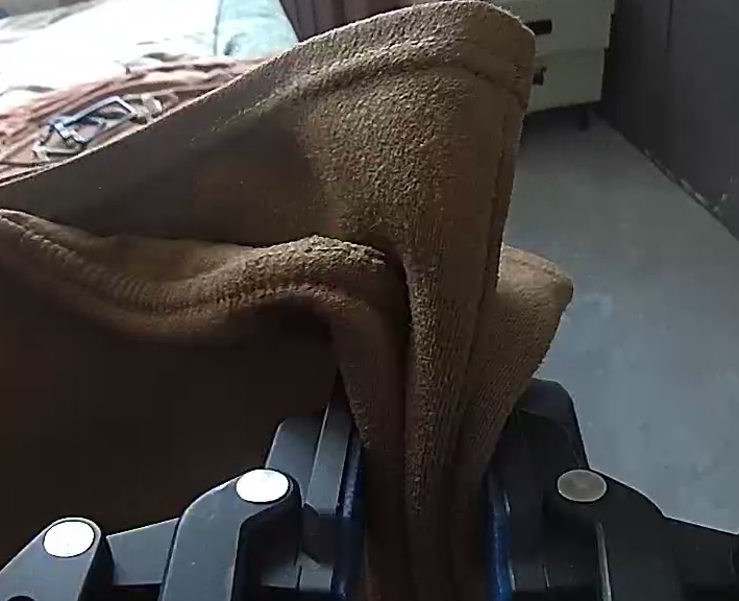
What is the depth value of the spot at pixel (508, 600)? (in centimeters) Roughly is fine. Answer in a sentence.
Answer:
The spot at pixel (508, 600) lies at roughly 7cm from the camera.
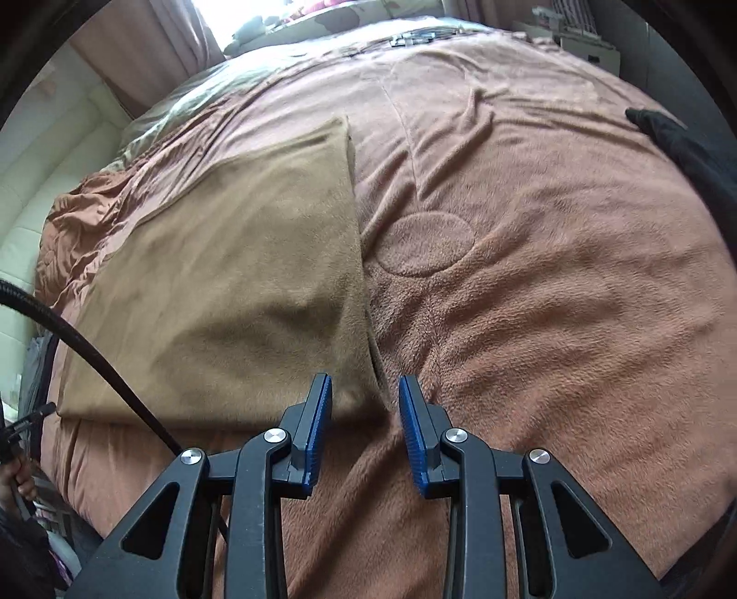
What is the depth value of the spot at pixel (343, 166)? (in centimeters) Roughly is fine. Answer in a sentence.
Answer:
The spot at pixel (343, 166) lies at roughly 23cm from the camera.
